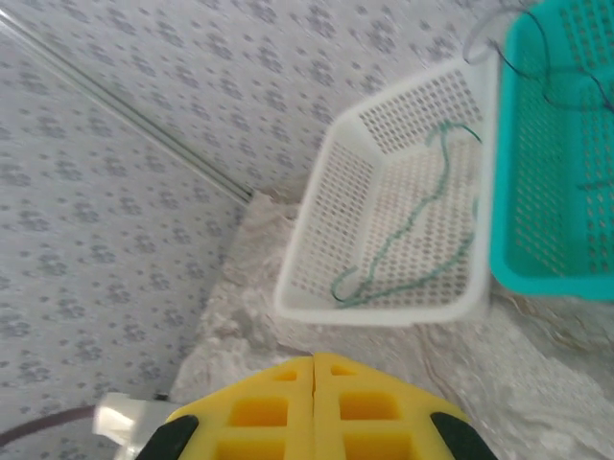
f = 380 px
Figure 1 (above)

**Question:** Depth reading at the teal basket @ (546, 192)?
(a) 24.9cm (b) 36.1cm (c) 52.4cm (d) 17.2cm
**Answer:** b

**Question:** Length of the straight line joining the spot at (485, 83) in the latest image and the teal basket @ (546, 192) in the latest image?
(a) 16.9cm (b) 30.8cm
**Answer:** a

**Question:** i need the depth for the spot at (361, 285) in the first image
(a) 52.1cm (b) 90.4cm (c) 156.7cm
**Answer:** a

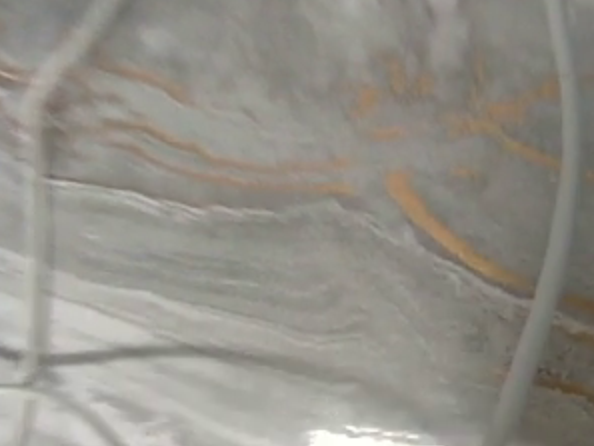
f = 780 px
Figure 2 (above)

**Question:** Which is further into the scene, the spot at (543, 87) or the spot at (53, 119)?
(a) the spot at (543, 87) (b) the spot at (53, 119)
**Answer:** b

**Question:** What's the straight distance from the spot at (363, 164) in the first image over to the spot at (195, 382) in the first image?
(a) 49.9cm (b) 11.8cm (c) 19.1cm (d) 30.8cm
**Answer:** a

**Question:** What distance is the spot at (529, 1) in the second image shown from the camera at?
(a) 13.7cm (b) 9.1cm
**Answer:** b

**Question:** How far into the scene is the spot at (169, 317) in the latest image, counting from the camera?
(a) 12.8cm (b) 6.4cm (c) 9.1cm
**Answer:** a

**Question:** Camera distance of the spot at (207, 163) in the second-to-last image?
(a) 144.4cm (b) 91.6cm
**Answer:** b

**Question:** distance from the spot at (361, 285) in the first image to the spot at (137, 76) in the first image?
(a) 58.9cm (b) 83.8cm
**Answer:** a

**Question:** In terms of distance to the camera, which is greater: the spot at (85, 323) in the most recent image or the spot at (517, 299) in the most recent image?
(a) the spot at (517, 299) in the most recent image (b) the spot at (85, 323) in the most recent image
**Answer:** b

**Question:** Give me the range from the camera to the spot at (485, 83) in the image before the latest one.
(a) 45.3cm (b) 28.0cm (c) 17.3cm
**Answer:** a

